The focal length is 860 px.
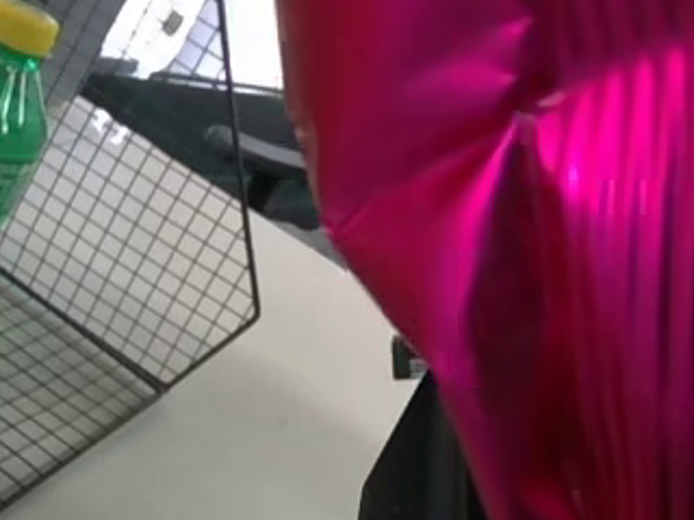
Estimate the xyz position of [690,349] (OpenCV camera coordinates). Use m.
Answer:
(0.024, 0.006, 0.056)

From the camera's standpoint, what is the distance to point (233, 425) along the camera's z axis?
50.0 cm

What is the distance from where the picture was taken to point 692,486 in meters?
0.057

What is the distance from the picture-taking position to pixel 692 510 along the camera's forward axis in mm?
57

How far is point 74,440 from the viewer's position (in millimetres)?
420

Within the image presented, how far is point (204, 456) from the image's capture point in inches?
18.28

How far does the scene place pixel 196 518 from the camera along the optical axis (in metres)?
0.418

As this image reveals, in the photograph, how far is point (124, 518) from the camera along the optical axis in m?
0.394

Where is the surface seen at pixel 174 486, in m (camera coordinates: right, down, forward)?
(-0.082, 0.110, 0.430)

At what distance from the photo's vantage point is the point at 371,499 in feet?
0.235

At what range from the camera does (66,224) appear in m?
0.580
